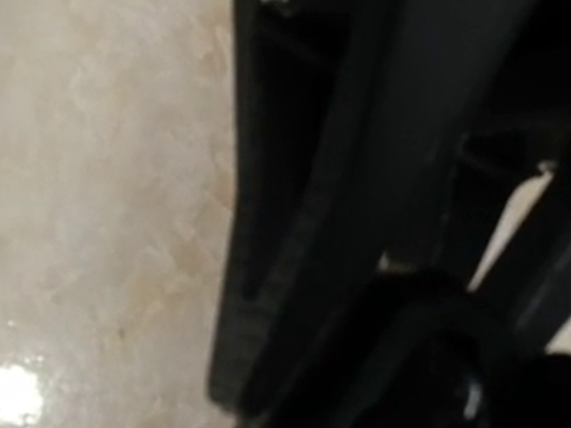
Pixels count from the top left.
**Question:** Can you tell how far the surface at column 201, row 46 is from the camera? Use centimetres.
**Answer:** About 39.8 centimetres

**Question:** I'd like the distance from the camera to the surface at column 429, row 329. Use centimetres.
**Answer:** About 10.4 centimetres

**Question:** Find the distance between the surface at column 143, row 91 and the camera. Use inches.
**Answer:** About 14.8 inches

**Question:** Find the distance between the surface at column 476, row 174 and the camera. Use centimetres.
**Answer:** About 15.5 centimetres

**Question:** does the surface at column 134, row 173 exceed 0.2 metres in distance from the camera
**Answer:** Yes

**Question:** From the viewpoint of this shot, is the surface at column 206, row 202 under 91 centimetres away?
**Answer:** Yes

